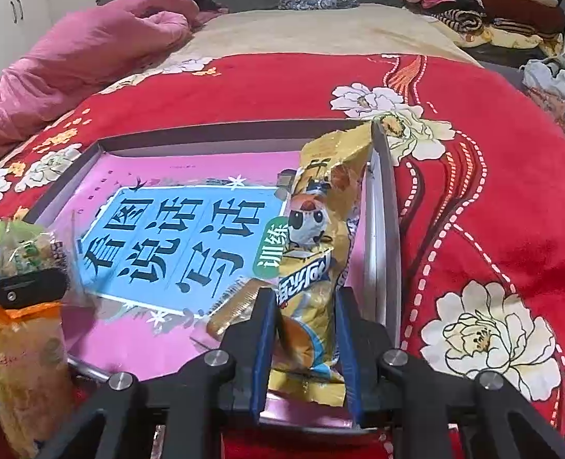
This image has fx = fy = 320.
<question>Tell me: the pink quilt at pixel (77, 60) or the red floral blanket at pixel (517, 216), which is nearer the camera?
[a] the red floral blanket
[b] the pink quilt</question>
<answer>a</answer>
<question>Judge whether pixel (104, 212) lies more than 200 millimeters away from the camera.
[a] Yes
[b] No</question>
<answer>a</answer>
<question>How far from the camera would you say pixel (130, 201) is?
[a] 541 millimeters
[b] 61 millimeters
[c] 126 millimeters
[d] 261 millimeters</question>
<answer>d</answer>
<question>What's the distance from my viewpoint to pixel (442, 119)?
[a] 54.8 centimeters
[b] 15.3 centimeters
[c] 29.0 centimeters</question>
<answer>c</answer>
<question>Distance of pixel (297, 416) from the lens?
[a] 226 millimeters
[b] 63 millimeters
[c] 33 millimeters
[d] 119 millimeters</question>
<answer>d</answer>
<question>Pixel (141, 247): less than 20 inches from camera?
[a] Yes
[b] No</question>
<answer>a</answer>
